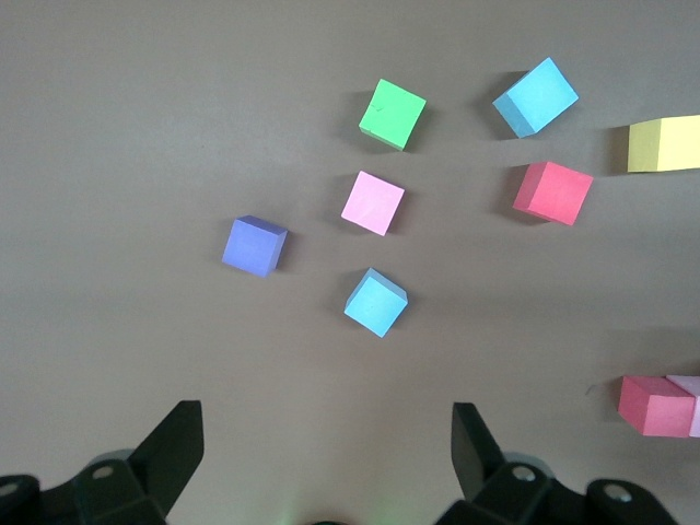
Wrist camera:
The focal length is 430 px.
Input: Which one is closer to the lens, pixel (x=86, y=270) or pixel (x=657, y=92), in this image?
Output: pixel (x=657, y=92)
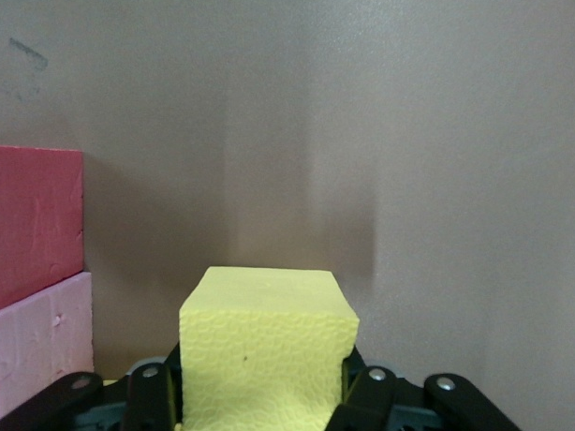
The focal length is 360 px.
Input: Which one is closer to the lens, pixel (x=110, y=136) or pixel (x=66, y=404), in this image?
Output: pixel (x=66, y=404)
